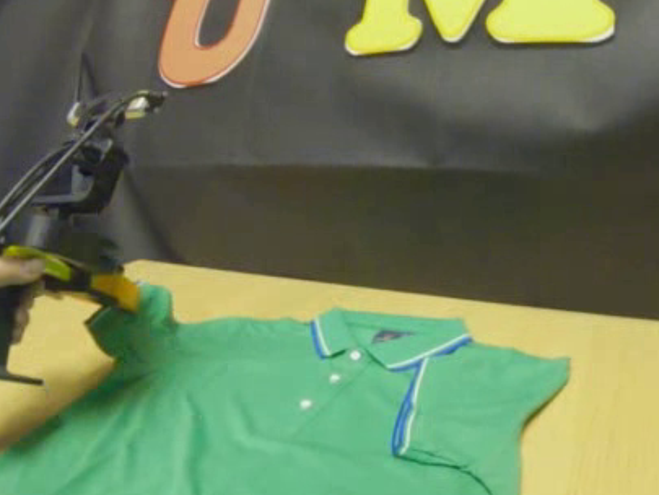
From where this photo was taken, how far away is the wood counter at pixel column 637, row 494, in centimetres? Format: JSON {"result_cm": 24.0}
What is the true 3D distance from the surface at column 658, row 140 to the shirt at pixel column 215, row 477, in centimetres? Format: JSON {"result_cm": 51.4}
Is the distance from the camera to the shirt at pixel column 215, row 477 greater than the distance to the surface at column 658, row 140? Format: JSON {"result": false}
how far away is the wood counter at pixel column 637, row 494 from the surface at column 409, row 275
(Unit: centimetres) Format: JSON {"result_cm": 44.3}
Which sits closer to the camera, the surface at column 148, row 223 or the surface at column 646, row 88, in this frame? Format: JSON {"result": "surface at column 646, row 88"}
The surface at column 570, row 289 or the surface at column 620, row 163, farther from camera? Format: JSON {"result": "surface at column 570, row 289"}
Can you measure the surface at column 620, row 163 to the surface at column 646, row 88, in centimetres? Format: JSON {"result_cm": 9.5}
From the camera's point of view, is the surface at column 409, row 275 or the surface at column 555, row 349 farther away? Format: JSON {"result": "surface at column 409, row 275"}
